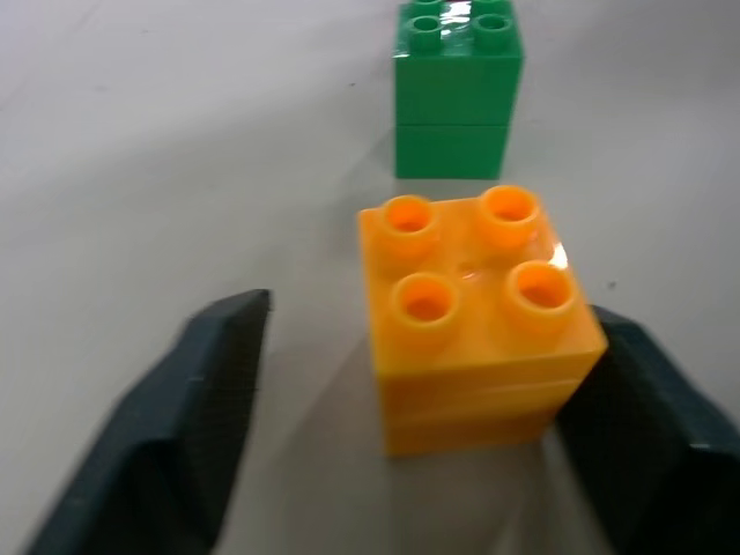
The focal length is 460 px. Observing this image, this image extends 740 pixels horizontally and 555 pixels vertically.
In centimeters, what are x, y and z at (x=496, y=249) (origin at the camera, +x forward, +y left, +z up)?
(7.7, -2.1, 0.5)

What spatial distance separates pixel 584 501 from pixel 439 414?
0.031 m

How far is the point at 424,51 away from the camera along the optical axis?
10.6 centimetres

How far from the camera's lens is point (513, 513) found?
79mm

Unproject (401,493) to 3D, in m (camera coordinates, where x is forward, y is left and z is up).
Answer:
(0.082, -0.006, -0.039)

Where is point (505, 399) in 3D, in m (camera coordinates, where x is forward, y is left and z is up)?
(0.073, -0.022, -0.019)

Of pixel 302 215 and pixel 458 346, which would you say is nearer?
pixel 458 346

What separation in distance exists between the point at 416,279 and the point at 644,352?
0.129 feet

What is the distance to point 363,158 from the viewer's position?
140mm

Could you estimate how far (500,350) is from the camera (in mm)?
65

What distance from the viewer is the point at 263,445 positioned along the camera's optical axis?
3.43 inches

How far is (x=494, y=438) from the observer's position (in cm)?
8.3

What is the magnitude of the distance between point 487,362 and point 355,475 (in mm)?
37

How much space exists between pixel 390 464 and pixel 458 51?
9.2 cm

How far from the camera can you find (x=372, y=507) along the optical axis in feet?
0.265

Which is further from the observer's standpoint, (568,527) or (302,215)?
(302,215)

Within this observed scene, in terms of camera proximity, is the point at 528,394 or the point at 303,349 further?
the point at 303,349

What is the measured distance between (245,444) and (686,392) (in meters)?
0.073

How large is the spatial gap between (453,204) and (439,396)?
35 millimetres

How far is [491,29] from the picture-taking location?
0.110m

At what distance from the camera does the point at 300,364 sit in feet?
0.319
